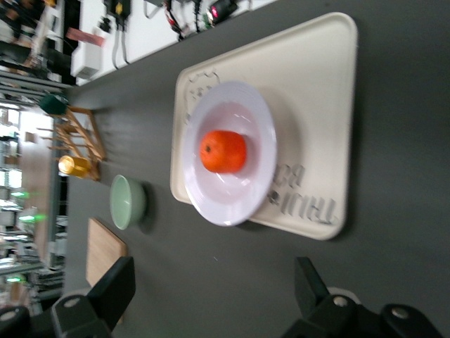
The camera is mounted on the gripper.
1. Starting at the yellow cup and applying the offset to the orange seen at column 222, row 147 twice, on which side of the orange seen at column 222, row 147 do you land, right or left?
right
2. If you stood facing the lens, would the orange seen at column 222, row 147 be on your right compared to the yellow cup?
no
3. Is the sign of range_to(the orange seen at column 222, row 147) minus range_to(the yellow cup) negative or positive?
negative
